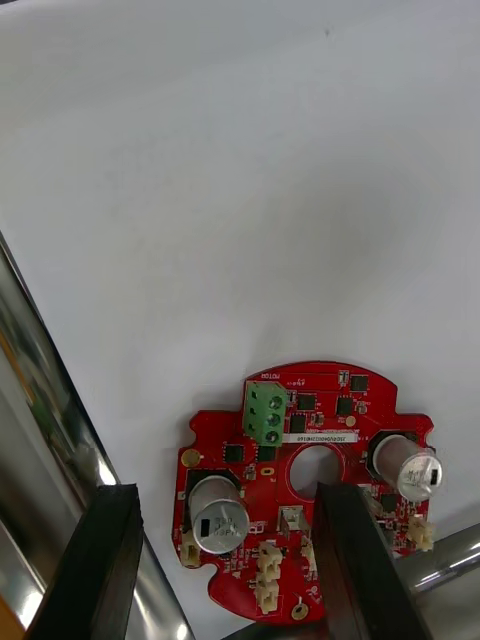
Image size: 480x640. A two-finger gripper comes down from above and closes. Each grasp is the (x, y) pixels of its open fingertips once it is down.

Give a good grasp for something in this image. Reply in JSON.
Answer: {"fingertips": [[209, 410], [308, 408]]}

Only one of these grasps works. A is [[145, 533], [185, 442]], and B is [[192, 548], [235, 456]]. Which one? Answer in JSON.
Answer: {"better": "B", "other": "slips"}

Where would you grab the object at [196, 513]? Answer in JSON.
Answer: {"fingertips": [[153, 525], [272, 481]]}

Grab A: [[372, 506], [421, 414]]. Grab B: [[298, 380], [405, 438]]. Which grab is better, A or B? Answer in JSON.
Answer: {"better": "A", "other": "finger_hits_object"}

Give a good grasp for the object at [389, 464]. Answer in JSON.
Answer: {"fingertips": [[365, 508], [428, 412]]}

